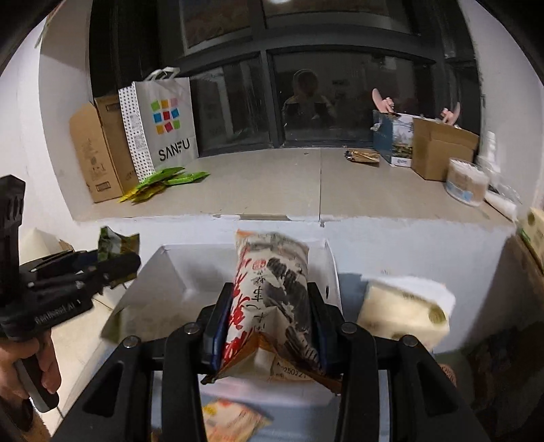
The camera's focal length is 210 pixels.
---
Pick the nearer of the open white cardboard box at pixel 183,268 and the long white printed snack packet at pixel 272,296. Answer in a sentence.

Of the open white cardboard box at pixel 183,268 and the long white printed snack packet at pixel 272,296, nearest the camera position is the long white printed snack packet.

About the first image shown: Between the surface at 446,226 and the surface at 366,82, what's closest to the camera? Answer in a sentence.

Of the surface at 446,226 and the surface at 366,82, the camera is closer to the surface at 446,226.

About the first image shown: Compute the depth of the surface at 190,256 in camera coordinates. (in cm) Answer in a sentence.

In camera coordinates, the surface at 190,256 has a depth of 34.6 cm.

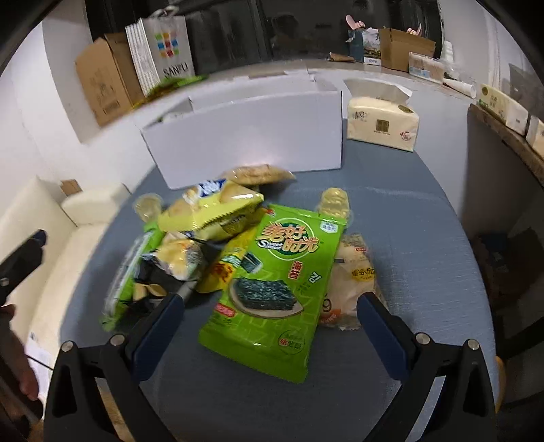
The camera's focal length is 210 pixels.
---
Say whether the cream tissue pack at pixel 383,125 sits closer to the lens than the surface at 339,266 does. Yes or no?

No.

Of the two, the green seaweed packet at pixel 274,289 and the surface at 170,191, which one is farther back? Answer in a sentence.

Between the surface at 170,191 and the green seaweed packet at pixel 274,289, the one that lies farther from the camera is the surface at 170,191.

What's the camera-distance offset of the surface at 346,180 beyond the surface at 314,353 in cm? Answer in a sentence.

Along the depth axis, the surface at 346,180 lies beyond the surface at 314,353 by 12.6 cm.

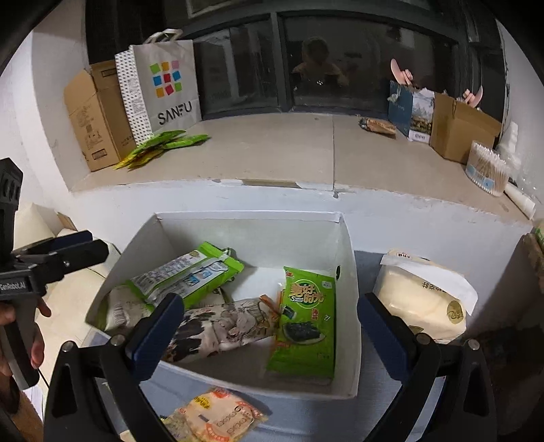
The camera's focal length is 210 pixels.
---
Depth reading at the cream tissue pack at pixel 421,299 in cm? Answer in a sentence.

From the viewpoint of this photo, the cream tissue pack at pixel 421,299 is 18.4 cm away.

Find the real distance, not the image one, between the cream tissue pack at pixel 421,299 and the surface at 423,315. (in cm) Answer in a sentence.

The distance separating the cream tissue pack at pixel 421,299 and the surface at 423,315 is roughly 1.9 cm.

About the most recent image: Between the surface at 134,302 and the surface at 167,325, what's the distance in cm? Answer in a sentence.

The surface at 167,325 lies at a distance from the surface at 134,302 of about 15.4 cm.

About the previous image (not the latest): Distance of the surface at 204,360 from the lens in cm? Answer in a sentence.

The distance between the lens and the surface at 204,360 is 15.5 cm.

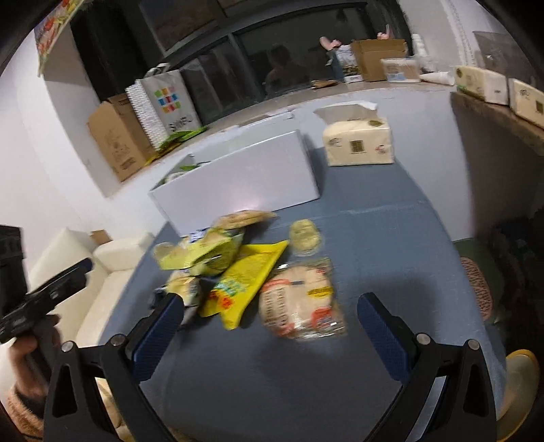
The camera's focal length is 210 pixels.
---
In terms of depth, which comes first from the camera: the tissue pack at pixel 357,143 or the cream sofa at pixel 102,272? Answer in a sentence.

Depth-wise, of the tissue pack at pixel 357,143 and the cream sofa at pixel 102,272, the nearer is the tissue pack.

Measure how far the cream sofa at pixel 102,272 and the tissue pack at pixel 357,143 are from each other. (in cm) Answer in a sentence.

Taking depth into account, the cream sofa at pixel 102,272 and the tissue pack at pixel 357,143 are 148.5 cm apart.

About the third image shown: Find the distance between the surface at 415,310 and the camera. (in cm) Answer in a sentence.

The range from the camera to the surface at 415,310 is 18.2 cm.

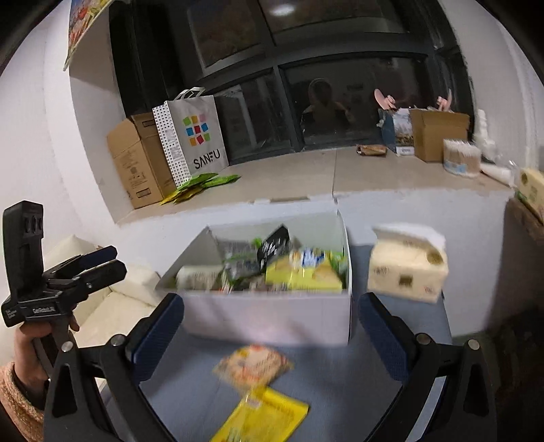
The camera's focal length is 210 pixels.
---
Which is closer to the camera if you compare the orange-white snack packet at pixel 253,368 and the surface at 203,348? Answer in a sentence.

Depth-wise, of the orange-white snack packet at pixel 253,368 and the surface at 203,348, the nearer is the orange-white snack packet at pixel 253,368.

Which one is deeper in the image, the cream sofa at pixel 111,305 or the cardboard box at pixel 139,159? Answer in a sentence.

Of the cardboard box at pixel 139,159 and the cream sofa at pixel 111,305, the more remote from the camera is the cream sofa.

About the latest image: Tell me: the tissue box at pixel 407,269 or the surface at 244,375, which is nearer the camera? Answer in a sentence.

In the depth comparison of the tissue box at pixel 407,269 and the surface at 244,375, the closer one is the surface at 244,375.

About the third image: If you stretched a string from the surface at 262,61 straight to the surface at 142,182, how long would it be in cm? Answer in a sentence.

distance from the surface at 262,61 to the surface at 142,182 is roughly 63.1 cm

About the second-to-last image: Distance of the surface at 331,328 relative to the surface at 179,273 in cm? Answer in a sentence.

The distance from the surface at 179,273 to the surface at 331,328 is 19.4 cm.

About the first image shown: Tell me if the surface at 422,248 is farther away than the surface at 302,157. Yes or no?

No.

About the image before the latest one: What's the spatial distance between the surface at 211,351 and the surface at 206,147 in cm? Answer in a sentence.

distance from the surface at 211,351 to the surface at 206,147 is roughly 46.2 cm

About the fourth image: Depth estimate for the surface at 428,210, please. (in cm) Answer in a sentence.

From the lens, the surface at 428,210 is about 22.5 cm away.

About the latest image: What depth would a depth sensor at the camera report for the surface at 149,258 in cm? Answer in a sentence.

The camera is separated from the surface at 149,258 by 80.0 cm.

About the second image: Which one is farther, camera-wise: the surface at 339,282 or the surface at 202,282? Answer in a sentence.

From the camera's viewpoint, the farther of the surface at 339,282 and the surface at 202,282 is the surface at 202,282.

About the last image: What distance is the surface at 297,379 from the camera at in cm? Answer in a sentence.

The range from the camera to the surface at 297,379 is 23.5 cm.

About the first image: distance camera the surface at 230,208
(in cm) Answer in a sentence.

The camera is separated from the surface at 230,208 by 39.8 cm.

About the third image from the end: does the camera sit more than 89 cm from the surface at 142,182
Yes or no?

No.

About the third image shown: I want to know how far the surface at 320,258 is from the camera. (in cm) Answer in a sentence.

Measured from the camera, the surface at 320,258 is 30.3 cm away.

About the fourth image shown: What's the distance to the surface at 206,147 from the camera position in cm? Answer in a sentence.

The surface at 206,147 lies at roughly 48.4 cm from the camera.

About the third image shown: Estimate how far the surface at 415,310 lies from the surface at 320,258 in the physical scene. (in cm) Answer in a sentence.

The surface at 415,310 lies at a distance from the surface at 320,258 of about 15.7 cm.

